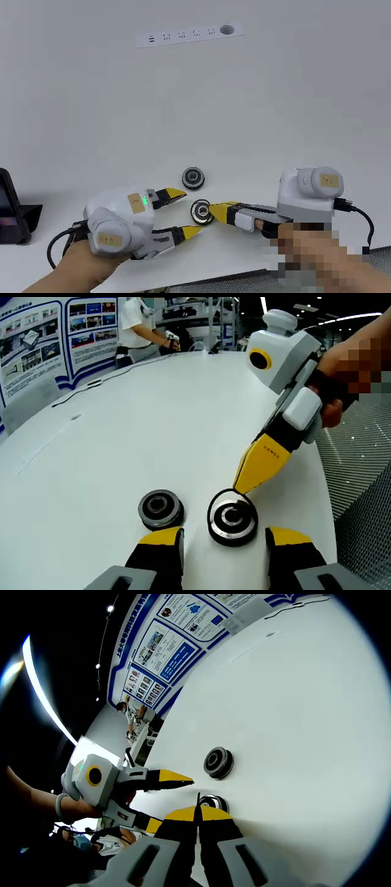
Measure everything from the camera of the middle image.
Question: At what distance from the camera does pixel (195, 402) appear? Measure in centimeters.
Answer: approximately 40.3 cm

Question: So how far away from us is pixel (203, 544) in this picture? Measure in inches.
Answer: approximately 5.4 in

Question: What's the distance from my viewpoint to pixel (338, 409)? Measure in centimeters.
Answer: approximately 13.4 cm

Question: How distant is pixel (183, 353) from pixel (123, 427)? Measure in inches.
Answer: approximately 59.0 in

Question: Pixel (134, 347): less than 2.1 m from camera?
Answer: yes

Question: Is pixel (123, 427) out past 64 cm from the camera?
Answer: no

